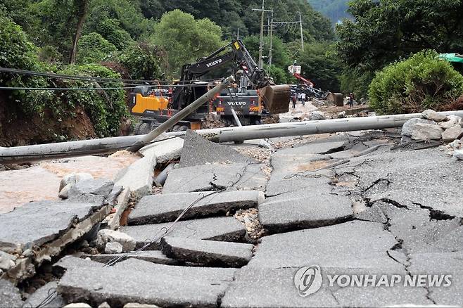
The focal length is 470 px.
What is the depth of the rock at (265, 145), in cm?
1104.7
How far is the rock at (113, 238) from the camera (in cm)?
443.4
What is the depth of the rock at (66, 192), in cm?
585.2
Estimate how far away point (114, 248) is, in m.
4.273
